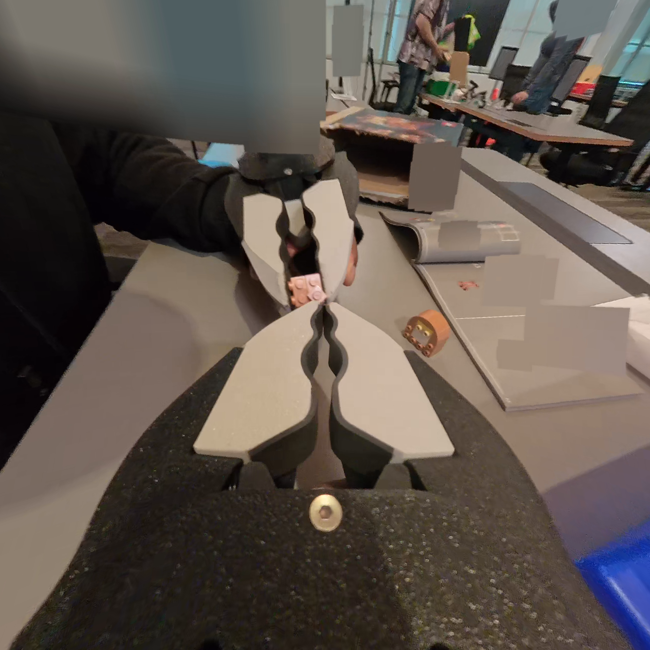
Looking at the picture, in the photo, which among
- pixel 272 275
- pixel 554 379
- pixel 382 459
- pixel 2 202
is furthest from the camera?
pixel 554 379

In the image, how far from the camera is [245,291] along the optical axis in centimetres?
27.8

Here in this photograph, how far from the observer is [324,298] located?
0.149 metres

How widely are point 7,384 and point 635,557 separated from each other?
12.57 inches

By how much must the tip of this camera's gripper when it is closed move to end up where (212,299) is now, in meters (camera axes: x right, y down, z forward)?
(-0.109, -0.015, 0.122)

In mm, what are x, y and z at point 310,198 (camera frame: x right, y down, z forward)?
(-10, -84, 181)

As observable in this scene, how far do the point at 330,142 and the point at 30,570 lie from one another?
29.8 centimetres

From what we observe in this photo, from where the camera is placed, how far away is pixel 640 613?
0.309 ft

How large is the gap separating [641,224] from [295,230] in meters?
4.031

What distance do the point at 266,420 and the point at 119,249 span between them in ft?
6.557

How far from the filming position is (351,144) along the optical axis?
67.8 centimetres

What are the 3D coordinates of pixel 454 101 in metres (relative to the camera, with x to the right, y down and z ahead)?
(1.329, -2.293, 2.792)

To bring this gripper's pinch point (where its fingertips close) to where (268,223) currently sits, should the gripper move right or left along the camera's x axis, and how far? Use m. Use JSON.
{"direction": "left", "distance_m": 0.036}

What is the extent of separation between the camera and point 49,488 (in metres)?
0.150

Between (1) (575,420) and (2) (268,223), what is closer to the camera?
(2) (268,223)

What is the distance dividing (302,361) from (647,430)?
27.5cm

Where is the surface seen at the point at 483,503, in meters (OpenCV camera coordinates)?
(0.032, 0.036, 0.055)

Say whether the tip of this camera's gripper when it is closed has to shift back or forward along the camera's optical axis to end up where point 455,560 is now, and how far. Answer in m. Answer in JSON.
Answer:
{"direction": "back", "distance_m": 0.100}

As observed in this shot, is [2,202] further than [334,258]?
Yes

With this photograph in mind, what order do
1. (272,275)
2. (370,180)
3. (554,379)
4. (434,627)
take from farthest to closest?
(370,180), (554,379), (272,275), (434,627)

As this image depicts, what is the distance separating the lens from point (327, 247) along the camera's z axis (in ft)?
0.517

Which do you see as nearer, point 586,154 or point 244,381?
point 244,381

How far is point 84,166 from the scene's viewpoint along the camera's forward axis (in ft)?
0.935

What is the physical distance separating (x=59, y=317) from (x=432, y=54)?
414.7 centimetres

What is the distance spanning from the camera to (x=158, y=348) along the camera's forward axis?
221 mm

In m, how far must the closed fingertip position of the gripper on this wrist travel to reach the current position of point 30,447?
0.196

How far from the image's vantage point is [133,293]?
264mm
